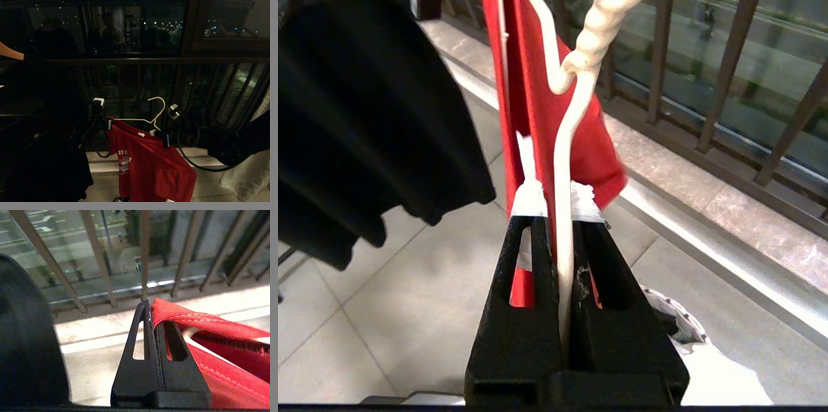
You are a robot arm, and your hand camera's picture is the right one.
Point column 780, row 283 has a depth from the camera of 35 inches.
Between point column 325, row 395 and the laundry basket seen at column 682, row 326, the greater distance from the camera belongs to point column 325, row 395.
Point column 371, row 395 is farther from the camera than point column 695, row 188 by 8 inches.
